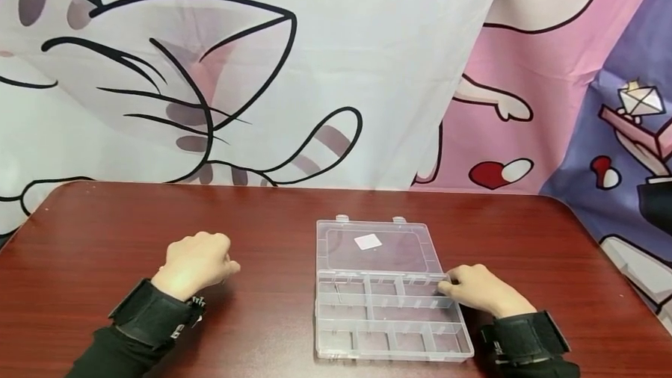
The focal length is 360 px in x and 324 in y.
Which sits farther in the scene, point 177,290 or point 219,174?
point 219,174

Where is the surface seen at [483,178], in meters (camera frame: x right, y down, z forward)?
(0.286, -0.020, 0.722)

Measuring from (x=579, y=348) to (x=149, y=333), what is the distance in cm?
54.5

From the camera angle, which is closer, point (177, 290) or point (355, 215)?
point (177, 290)

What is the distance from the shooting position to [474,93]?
23.65 inches

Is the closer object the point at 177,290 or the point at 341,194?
the point at 177,290

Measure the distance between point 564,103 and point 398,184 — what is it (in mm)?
297

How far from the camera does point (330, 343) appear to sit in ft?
1.498

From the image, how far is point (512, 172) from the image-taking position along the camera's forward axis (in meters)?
0.713

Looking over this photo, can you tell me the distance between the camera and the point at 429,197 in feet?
2.488

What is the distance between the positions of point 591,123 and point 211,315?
2.226 feet

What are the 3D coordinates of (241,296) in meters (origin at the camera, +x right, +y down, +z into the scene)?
(-0.139, 0.173, 0.501)

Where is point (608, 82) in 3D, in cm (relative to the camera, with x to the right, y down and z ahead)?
(39.7, -17.1, 56.4)

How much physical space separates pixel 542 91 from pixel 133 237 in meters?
0.704

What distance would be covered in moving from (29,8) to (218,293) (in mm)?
494

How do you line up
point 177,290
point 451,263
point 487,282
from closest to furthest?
point 177,290 < point 487,282 < point 451,263

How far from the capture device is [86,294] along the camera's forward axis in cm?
46.9

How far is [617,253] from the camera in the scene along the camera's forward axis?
2.035 feet

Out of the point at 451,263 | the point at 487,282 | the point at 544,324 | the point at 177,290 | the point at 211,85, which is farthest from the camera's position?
the point at 451,263

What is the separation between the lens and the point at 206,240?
412 mm

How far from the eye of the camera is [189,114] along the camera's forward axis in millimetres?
584

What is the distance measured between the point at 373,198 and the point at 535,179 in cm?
31.5

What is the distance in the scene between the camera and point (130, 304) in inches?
12.71
